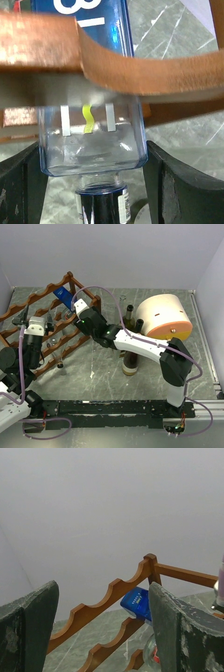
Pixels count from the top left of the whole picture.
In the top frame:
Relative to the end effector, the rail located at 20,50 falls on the left.
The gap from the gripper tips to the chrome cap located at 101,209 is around 0.050 meters.
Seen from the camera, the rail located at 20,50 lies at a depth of 0.051 meters.
